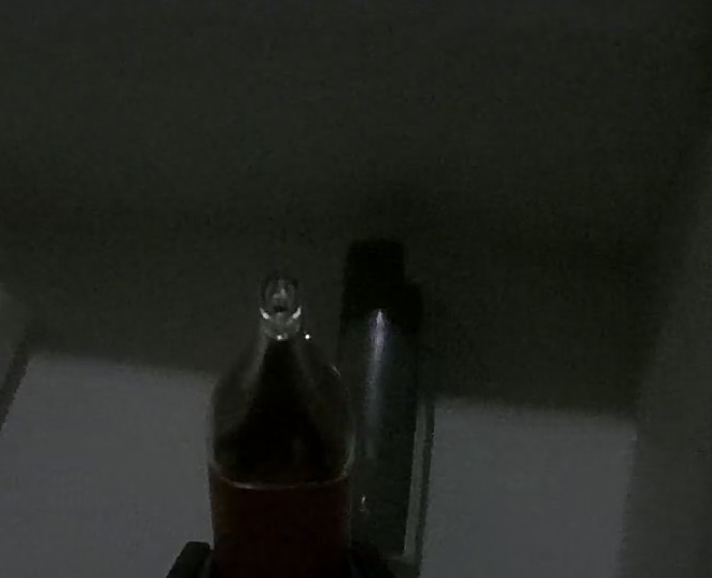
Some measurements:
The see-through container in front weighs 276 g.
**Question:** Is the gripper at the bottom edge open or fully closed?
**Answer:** Not fully closed

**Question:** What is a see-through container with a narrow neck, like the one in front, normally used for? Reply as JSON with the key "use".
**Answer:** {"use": "holding liquid"}

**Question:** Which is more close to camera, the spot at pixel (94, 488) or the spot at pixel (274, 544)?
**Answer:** spot at pixel (274, 544)

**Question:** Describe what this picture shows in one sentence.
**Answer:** In a very dim scene, a clear narrow-necked container with something dark red in its lower part stands in front of a tall dark object, with pale grey areas on either side.

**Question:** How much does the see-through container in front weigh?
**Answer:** The see-through container in front weighs 276 g.

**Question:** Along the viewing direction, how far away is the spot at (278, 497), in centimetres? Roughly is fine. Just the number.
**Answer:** 11

